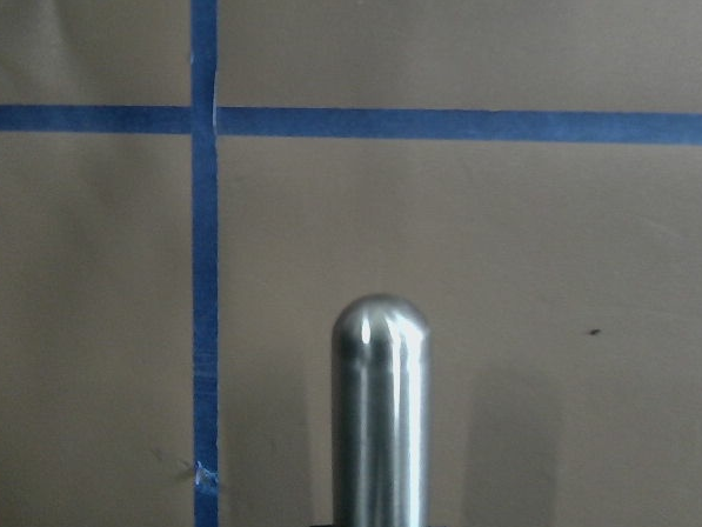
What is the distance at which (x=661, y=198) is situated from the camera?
178mm

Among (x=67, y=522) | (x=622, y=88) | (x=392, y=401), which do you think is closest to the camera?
(x=392, y=401)

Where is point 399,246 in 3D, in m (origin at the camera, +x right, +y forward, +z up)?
(0.017, 0.190, 0.006)

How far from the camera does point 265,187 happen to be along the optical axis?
0.634 ft

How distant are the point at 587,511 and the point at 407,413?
0.088 meters

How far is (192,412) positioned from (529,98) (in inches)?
6.46

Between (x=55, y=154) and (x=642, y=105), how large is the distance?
0.670ft

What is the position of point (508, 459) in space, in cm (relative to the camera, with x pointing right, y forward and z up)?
(5.6, 19.4, -6.9)

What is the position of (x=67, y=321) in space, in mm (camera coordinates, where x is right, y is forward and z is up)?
(-109, 208, -22)

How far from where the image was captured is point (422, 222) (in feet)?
0.618

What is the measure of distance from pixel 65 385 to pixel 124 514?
57 millimetres

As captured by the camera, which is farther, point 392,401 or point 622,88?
point 622,88

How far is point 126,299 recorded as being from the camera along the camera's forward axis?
8.05 inches

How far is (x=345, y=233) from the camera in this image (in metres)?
0.192

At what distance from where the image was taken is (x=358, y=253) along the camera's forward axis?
192mm

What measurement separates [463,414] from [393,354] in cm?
4.9

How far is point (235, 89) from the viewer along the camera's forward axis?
191 millimetres

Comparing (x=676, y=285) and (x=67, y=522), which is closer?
(x=676, y=285)

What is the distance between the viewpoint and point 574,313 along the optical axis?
7.31 inches

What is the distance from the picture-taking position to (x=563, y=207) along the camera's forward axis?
0.598 ft

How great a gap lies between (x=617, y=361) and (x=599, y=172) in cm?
6.4

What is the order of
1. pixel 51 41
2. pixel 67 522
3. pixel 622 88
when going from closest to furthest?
pixel 622 88 < pixel 51 41 < pixel 67 522
